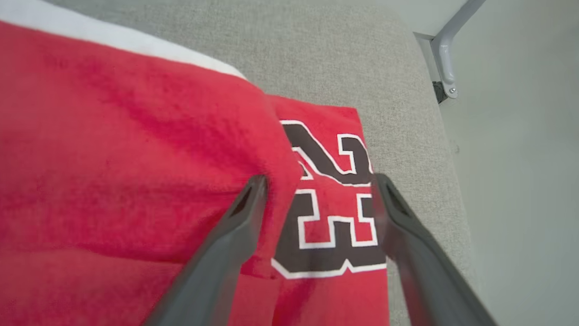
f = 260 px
<question>Do you think the surface at [435, 219] or the surface at [406, 72] is closer to the camera?</question>
<answer>the surface at [435, 219]</answer>
<question>Compare the depth of the surface at [331, 6] and the surface at [352, 105]. Which is farther?</question>
<answer>the surface at [331, 6]</answer>
<question>What's nearer the camera in this picture, the surface at [97, 5] or the surface at [303, 31]?</question>
<answer>the surface at [97, 5]</answer>
